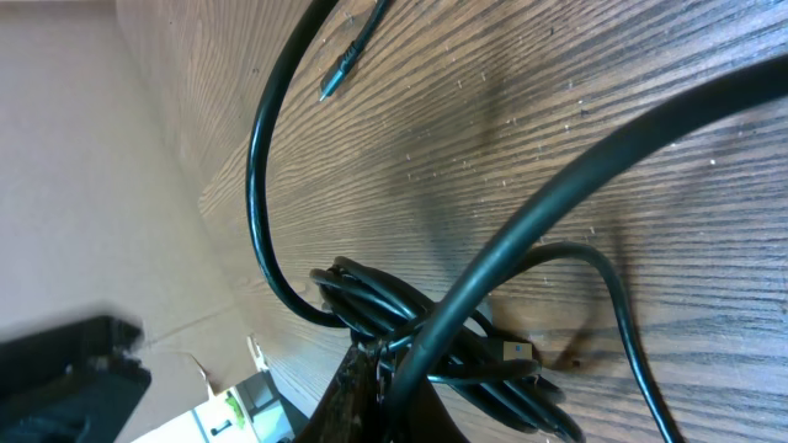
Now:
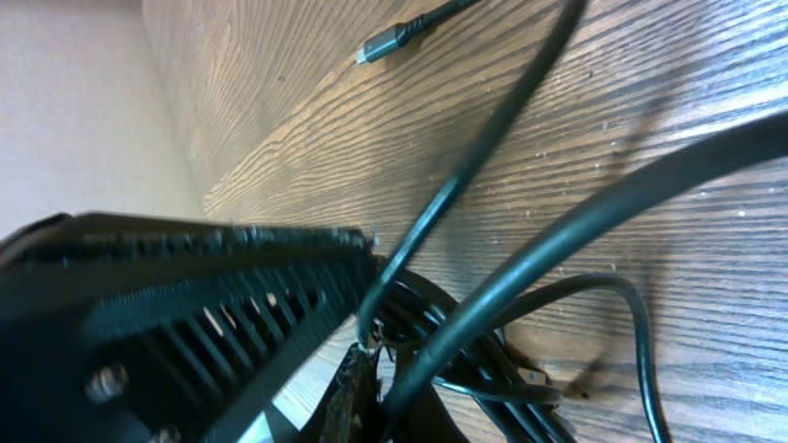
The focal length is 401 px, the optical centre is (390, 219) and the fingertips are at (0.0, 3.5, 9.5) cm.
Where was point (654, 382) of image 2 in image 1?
[639, 343]
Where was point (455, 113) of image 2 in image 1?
[424, 87]
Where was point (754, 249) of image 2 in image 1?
[728, 197]
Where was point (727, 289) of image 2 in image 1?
[704, 242]
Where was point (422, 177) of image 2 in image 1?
[400, 157]
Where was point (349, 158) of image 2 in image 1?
[328, 145]
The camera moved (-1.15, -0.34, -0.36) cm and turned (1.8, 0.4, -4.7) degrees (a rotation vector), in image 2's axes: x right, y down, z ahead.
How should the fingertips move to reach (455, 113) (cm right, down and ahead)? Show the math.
Same point in image 1: (424, 87)
Lens distortion: small
Corrected for the turn = (424, 87) rotated by (-1.8, -0.4, 4.7) degrees = (431, 104)
Shift in x = 431 - 455 = -24 px
Pixels from centre = 431 - 390 = 41 px
Depth = (focal length × move right - pixels from centre × move ahead) / shift = (401 × (-1.15) - 41 × (-0.36)) / (-24) = (-461.15 - (-14.76)) / (-24) = -446.39 / (-24) = 18.6 cm
Right of the camera = (x - centre x) × depth / focal length = (455 - 390) × 18.6 / 401 = 3.0 cm
Down from the camera = (y - centre y) × depth / focal length = (113 - 219) × 18.6 / 401 = -4.9 cm
Offset = (right, down, depth) - fingertips = (3.0, -4.9, 18.6) - (0.0, 3.5, 9.5) = (3.0, -8.4, 9.1) cm
If I closed now, would that point be between the fingertips? no
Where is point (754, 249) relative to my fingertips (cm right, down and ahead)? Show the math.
Same point in image 1: (728, 197)
Lens distortion: small
Corrected for the turn = (728, 197) rotated by (-1.8, -0.4, 4.7) degrees = (723, 237)
Shift in x = 723 - 754 = -31 px
Pixels from centre = 723 - 390 = 333 px
Depth = (focal length × move right - pixels from centre × move ahead) / shift = (401 × (-1.15) - 333 × (-0.36)) / (-31) = (-461.15 - (-119.88)) / (-31) = -341.27 / (-31) = 11.0 cm
Right of the camera = (x - centre x) × depth / focal length = (754 - 390) × 11.0 / 401 = 10.0 cm
Down from the camera = (y - centre y) × depth / focal length = (249 - 219) × 11.0 / 401 = 0.8 cm
Offset = (right, down, depth) - fingertips = (10.0, 0.8, 11.0) - (0.0, 3.5, 9.5) = (10.0, -2.7, 1.5) cm
If I closed now, would that point be between the fingertips? no
